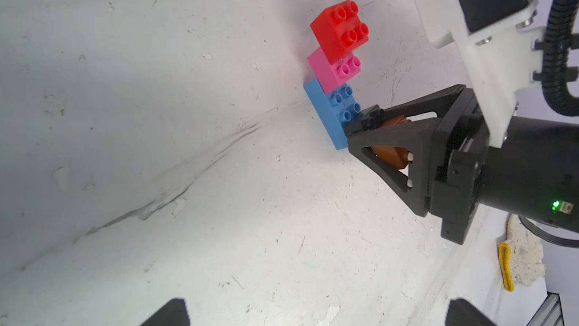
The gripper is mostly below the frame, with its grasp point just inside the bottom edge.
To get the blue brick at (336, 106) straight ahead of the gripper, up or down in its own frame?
up
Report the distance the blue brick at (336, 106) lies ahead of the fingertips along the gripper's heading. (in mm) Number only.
165
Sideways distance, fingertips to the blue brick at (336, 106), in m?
right by 0.013
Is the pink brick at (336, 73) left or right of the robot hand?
right
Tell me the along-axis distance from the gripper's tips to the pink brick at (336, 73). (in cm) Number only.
15.9
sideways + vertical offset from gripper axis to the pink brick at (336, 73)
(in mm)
right by 12 / up by 53
